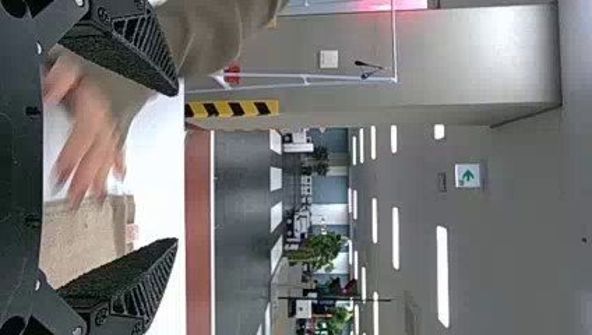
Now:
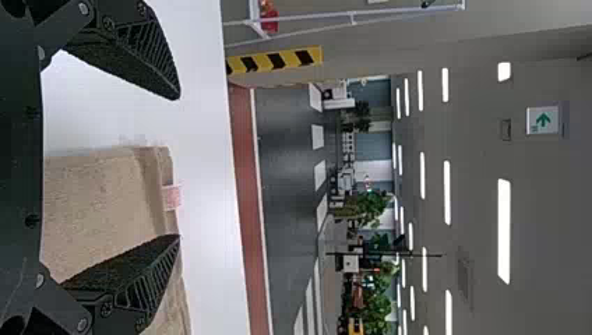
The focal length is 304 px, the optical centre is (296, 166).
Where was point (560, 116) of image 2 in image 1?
[481, 173]
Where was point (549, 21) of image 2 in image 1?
[462, 98]
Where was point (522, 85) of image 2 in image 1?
[454, 144]
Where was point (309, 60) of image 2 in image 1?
[266, 111]
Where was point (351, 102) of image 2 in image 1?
[310, 147]
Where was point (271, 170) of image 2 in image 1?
[226, 210]
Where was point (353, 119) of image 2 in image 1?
[312, 162]
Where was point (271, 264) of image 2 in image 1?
[219, 308]
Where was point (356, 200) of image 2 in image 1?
[311, 243]
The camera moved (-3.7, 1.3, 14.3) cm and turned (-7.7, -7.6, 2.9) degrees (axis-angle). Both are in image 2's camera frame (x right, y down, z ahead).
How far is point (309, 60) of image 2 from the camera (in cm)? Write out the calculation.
In image 1: (266, 111)
Lens distortion: small
Corrected for the turn = (266, 111) rotated by (7.7, 7.6, -2.9) degrees = (302, 68)
Shift in y = 68 - 60 = 8 px, too small to triangulate
Estimated depth ~ 198.0 cm
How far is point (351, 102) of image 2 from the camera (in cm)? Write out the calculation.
In image 1: (310, 147)
Lens distortion: small
Corrected for the turn = (310, 147) rotated by (7.7, 7.6, -2.9) degrees = (349, 103)
Shift in x = 349 - 351 = -2 px, too small to triangulate
Estimated depth ~ 897.6 cm
